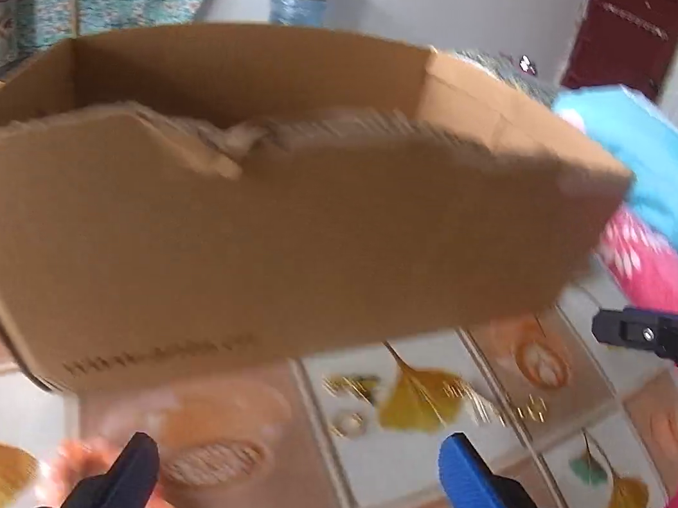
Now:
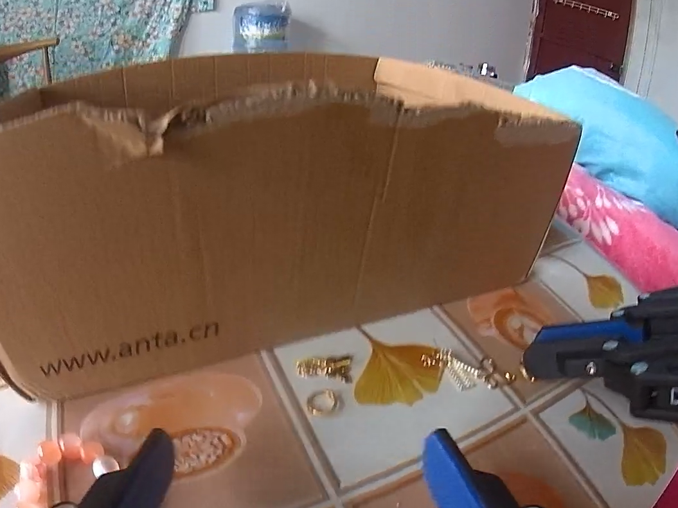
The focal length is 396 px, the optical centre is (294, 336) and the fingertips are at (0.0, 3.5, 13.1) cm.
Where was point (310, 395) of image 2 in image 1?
[337, 415]
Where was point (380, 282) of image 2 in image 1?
[415, 307]
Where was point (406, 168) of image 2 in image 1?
[467, 208]
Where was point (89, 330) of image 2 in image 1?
[120, 333]
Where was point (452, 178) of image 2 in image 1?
[507, 219]
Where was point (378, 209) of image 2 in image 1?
[430, 243]
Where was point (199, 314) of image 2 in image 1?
[236, 325]
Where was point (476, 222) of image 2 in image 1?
[517, 259]
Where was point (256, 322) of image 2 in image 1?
[291, 336]
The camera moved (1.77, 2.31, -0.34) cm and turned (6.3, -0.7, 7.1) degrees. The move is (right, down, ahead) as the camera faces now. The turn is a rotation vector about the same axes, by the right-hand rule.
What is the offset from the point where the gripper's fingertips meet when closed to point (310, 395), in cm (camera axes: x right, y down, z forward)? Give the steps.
Same point in image 1: (337, 415)
Lens distortion: small
Without the rotation = (337, 415) rotated by (-6.3, 0.7, -7.1) degrees = (356, 455)
Shift in y = 455 - 395 = 60 px
Pixels from centre = 455 - 336 = 119 px
Depth = (focal length * move down - pixels from centre * move ahead) / shift = (396 * 2.31 - 119 * (-0.34)) / 60 = (914.76 - (-40.46)) / 60 = 955.22 / 60 = 15.9 cm
Right of the camera = (x - centre x) * depth / focal length = (310 - 294) * 15.9 / 396 = 0.6 cm
Down from the camera = (y - centre y) * depth / focal length = (395 - 336) * 15.9 / 396 = 2.4 cm
From the fingertips = (right, down, depth) - fingertips = (0.6, 2.4, 15.9) - (0.0, 3.5, 13.1) = (0.6, -1.1, 2.8) cm
Would the fingertips close on that exact spot? no
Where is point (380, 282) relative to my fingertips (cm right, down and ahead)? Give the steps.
Same point in image 1: (415, 307)
Lens distortion: small
Without the rotation = (415, 307) rotated by (-6.3, 0.7, -7.1) degrees = (418, 335)
Shift in y = 335 - 282 = 53 px
Pixels from centre = 335 - 336 = -1 px
Depth = (focal length * move down - pixels from centre * move ahead) / shift = (396 * 2.31 - (-1) * (-0.34)) / 53 = (914.76 - 0.34) / 53 = 914.42 / 53 = 17.3 cm
Right of the camera = (x - centre x) * depth / focal length = (380 - 294) * 17.3 / 396 = 3.8 cm
Down from the camera = (y - centre y) * depth / focal length = (282 - 336) * 17.3 / 396 = -2.4 cm
From the fingertips = (right, down, depth) - fingertips = (3.8, -2.4, 17.3) - (0.0, 3.5, 13.1) = (3.8, -5.9, 4.2) cm
Would the fingertips close on that exact spot? no
